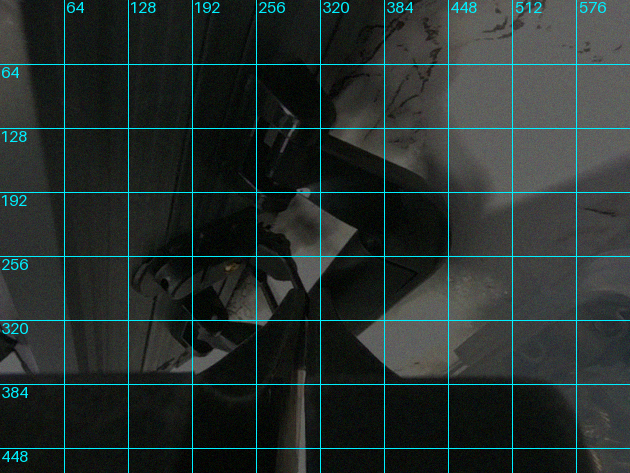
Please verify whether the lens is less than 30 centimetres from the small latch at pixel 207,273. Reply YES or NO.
YES
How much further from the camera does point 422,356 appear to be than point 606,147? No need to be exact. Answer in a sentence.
The depth of point 422,356 exceeds that of point 606,147 by 7 centimetres.
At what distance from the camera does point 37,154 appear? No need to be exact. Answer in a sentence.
The depth of point 37,154 is 8 centimetres.
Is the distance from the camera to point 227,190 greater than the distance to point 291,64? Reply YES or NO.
YES
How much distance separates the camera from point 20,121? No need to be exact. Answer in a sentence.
Point 20,121 sits 7 centimetres from the camera.
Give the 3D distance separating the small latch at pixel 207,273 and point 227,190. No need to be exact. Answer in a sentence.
The 3D distance between the small latch at pixel 207,273 and point 227,190 comes to 3 centimetres.
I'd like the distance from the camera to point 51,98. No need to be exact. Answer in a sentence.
Point 51,98 has a depth from the camera of 7 centimetres.
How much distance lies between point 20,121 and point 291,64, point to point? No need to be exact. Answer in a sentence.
Point 20,121 and point 291,64 sit about 6 centimetres from each other.
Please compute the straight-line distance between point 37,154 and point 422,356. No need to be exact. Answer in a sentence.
The actual distance between point 37,154 and point 422,356 is close to 14 centimetres.
